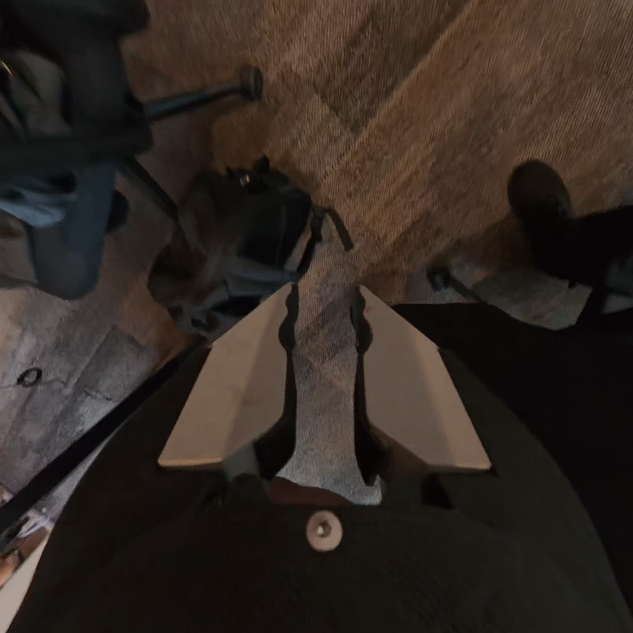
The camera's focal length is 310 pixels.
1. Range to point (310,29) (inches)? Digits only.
27.6
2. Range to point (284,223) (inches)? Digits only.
26.4
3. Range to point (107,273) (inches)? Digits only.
42.1
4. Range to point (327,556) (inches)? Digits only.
1.9
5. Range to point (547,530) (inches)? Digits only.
2.0
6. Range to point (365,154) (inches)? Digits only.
30.7
